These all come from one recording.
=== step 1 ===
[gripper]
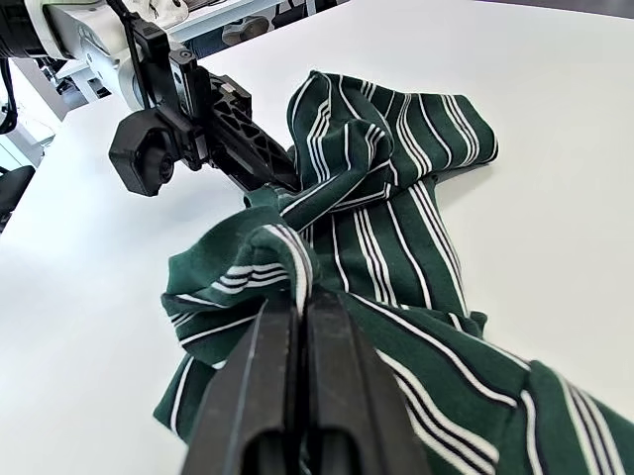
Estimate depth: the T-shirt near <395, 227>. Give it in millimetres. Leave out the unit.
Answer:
181
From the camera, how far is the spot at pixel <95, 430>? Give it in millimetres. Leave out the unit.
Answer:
159
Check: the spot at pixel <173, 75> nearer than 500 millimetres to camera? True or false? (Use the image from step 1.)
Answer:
True.
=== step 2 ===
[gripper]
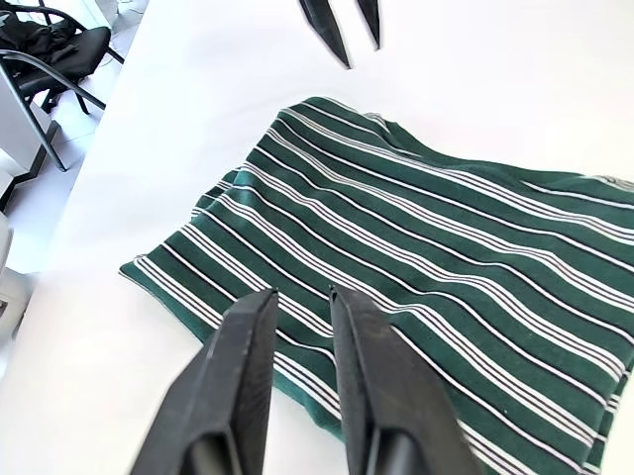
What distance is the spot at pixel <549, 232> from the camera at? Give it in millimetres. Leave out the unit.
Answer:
190
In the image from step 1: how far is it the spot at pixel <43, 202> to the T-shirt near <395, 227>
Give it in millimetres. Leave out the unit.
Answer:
406
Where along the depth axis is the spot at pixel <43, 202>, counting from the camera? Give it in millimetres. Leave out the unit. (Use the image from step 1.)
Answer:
349
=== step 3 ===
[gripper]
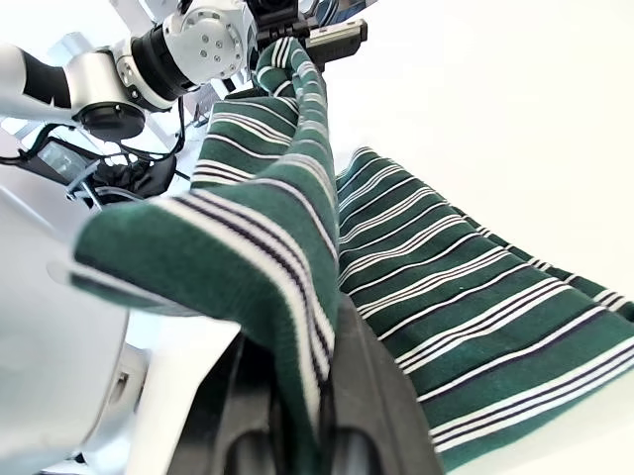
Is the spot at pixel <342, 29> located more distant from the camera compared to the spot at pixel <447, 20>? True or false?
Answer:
False.
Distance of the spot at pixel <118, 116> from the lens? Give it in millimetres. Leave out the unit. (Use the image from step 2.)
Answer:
370
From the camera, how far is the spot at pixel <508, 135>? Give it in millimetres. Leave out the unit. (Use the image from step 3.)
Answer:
229
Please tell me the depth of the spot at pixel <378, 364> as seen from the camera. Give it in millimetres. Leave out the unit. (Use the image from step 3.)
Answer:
61
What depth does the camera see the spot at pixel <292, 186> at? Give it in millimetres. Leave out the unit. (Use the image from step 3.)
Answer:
69
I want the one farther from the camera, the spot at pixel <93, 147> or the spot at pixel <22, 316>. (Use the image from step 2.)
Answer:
spot at pixel <93, 147>
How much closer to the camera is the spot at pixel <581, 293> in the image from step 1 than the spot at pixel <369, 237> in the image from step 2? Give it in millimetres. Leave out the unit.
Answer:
65
